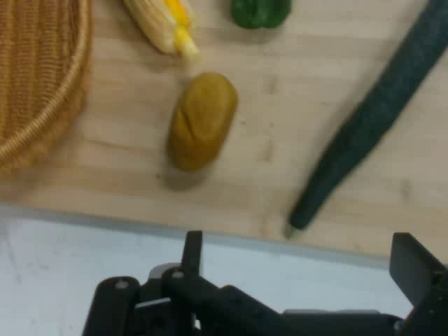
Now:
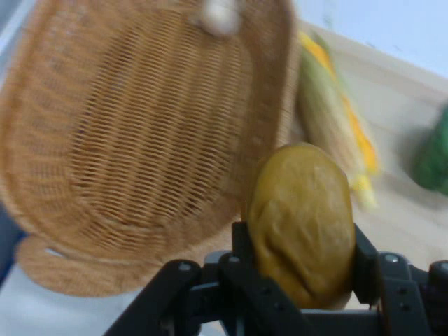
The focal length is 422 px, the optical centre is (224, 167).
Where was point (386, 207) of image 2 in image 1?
[218, 56]
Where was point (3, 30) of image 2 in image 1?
out of view
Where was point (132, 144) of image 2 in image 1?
out of view
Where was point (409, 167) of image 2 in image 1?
[231, 15]
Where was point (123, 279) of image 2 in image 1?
out of view
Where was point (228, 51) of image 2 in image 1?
out of view
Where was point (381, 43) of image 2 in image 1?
out of view
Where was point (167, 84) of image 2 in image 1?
out of view
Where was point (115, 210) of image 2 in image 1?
out of view
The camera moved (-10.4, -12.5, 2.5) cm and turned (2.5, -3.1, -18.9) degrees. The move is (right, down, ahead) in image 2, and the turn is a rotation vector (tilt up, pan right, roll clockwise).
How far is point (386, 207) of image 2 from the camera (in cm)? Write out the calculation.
Same point in image 1: (218, 56)
Lens distortion: small
Without the rotation = (218, 56) rotated by (-2.5, 3.1, 18.9) degrees = (273, 83)
Shift in y = 83 − 207 = -124 px
Pixels from centre = 83 − 167 = -84 px
Depth = (focal length × move down − pixels from centre × move ahead) ÷ shift = (422 × (-12.5) − (-84) × 2.5) ÷ (-124) = (-5275 − (-210)) ÷ (-124) = -5065 ÷ (-124) = 40.8 cm
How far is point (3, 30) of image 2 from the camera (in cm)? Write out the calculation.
Same point in image 1: out of view, so can't triangulate
Depth ≈ 49.2 cm
